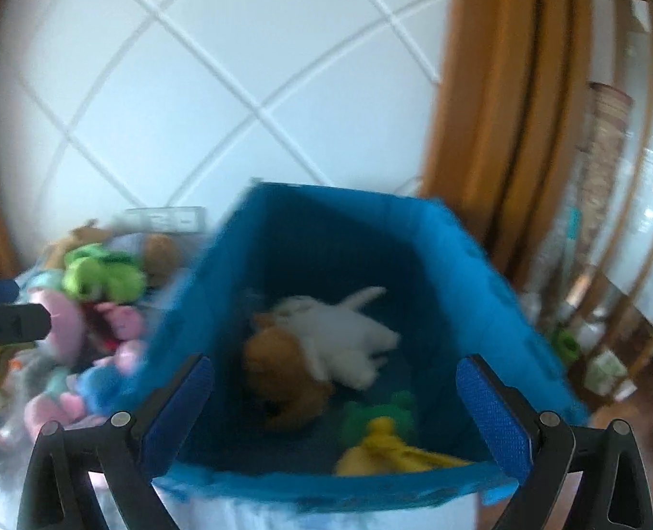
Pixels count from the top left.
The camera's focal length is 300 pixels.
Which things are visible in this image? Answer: Visible are a blue bin, plush toys in various colours, a two-fingered gripper, a white wall with diagonal lines, a wall socket panel and brown curtain-like folds.
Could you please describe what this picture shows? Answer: The picture shows a robotic gripper positioned over an open container holding several soft toys, with a pile of additional plush toys to the left and a tiled wall behind.
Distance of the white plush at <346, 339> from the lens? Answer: About 52.9 cm.
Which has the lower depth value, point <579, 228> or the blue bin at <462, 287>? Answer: The blue bin at <462, 287>.
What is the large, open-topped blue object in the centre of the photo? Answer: It is a bin.
